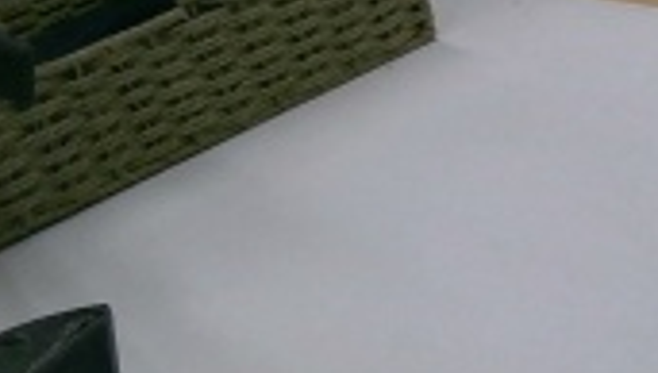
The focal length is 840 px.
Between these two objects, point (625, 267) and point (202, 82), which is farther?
point (202, 82)

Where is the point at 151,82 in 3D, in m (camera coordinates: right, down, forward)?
(-0.088, -0.052, 0.454)

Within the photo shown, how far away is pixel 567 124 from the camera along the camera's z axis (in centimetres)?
39.0

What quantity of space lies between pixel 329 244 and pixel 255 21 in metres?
0.168

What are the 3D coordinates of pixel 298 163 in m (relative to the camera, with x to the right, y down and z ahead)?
(-0.014, -0.011, 0.434)

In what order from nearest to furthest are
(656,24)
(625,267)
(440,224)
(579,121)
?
(625,267) → (440,224) → (579,121) → (656,24)

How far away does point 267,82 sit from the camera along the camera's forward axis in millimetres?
487

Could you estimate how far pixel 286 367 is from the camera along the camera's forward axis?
29.1cm

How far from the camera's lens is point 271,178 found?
1.396 ft

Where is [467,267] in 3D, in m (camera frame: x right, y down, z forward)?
(0.053, 0.031, 0.312)

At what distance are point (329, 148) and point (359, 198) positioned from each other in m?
0.062

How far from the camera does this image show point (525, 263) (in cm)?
30.3

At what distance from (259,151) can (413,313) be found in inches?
7.36

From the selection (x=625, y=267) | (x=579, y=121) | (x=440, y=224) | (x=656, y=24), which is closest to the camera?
(x=625, y=267)

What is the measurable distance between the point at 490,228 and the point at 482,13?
262mm

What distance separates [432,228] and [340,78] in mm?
188

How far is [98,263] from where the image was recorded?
398 millimetres

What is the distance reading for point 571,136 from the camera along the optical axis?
1.241 feet

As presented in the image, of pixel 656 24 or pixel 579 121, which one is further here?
pixel 656 24

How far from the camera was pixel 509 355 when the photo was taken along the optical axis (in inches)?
10.34

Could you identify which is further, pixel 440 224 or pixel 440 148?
pixel 440 148

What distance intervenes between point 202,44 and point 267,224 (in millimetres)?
124

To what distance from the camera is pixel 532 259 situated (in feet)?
1.000
